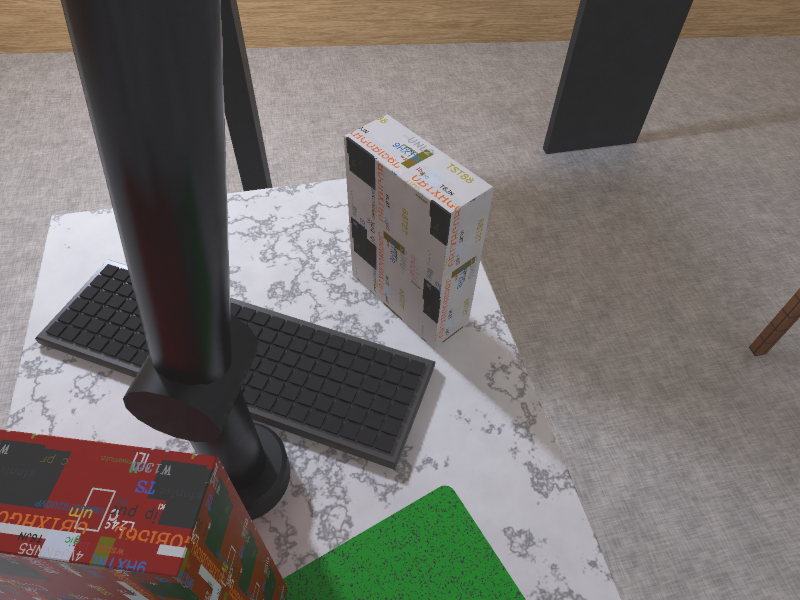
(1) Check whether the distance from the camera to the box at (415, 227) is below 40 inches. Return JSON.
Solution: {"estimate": true}
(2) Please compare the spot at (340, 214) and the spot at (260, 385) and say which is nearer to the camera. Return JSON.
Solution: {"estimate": "spot at (260, 385)"}
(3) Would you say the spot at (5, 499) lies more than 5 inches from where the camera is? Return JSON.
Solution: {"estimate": true}
